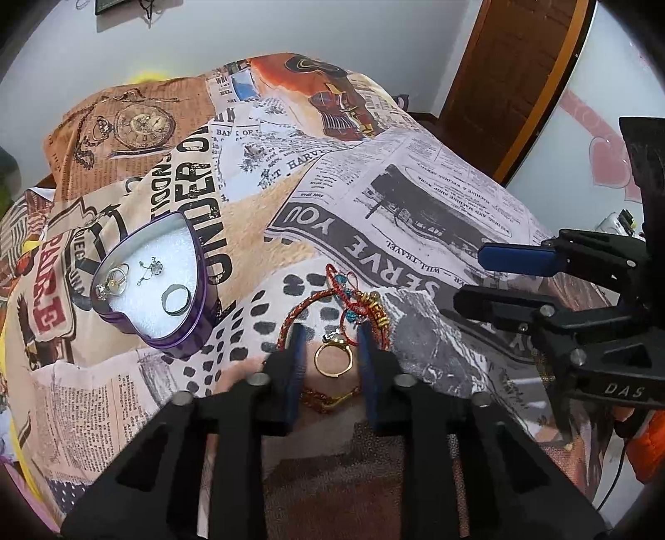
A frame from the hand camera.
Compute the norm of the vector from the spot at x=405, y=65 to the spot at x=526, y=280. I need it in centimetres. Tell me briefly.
Between the spot at x=405, y=65 and the spot at x=526, y=280, the distance is 184.7 centimetres.
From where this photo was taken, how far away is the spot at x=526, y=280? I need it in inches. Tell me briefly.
The distance from the camera to the spot at x=526, y=280 is 6.3 inches.
